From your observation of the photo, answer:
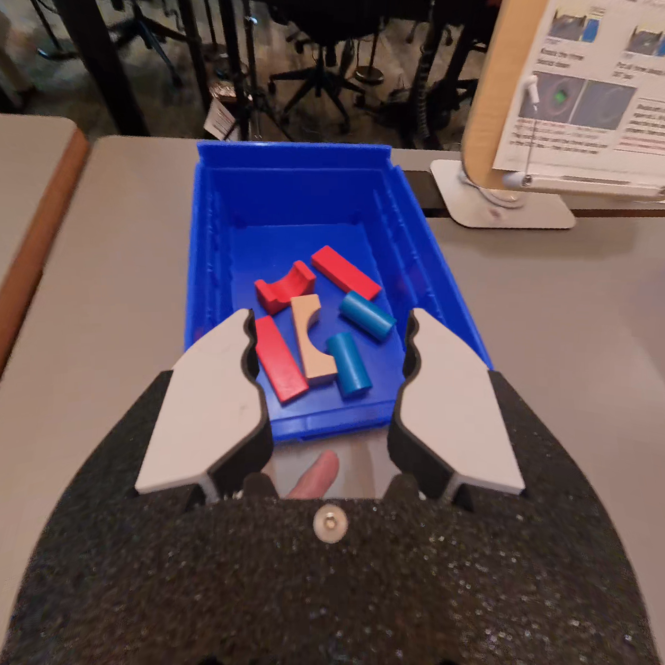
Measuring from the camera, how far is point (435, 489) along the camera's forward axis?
6.6 centimetres

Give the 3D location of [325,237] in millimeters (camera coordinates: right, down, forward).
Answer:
(-10, -131, 384)

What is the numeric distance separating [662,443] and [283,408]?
0.413 metres

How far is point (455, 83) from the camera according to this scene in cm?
165.1

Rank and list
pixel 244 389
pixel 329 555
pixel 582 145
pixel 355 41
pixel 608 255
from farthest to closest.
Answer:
pixel 355 41 > pixel 608 255 > pixel 582 145 > pixel 244 389 > pixel 329 555

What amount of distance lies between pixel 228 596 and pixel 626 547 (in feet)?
1.271

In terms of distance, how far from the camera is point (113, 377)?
0.875ft

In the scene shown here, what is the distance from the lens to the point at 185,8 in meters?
1.235

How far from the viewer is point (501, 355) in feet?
1.090

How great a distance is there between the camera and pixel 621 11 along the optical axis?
0.851ft

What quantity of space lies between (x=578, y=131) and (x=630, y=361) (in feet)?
0.923

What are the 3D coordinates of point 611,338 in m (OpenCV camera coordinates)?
(0.366, 0.007, 0.365)

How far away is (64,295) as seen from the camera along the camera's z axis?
0.298 m

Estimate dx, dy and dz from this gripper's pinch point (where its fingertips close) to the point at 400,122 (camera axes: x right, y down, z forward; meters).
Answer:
(0.461, -1.415, 1.753)

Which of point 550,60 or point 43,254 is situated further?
point 43,254

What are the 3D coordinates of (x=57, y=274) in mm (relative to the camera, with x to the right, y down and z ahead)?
(-304, -64, 309)

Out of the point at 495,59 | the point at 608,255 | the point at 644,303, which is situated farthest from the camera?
the point at 608,255

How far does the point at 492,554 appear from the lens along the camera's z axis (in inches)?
1.78

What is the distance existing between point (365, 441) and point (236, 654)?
245mm

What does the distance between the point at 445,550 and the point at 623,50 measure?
474 mm

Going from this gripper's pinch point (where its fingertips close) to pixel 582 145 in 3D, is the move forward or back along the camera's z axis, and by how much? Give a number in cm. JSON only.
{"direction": "forward", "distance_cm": 17.3}

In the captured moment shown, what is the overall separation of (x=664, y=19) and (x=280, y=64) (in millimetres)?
2662

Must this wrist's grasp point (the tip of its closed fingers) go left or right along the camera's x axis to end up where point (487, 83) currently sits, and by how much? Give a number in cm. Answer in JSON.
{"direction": "right", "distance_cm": 15.5}

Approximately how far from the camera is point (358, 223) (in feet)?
1.320

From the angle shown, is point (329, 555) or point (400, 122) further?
point (400, 122)

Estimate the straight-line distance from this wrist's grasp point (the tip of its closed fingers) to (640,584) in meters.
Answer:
0.365
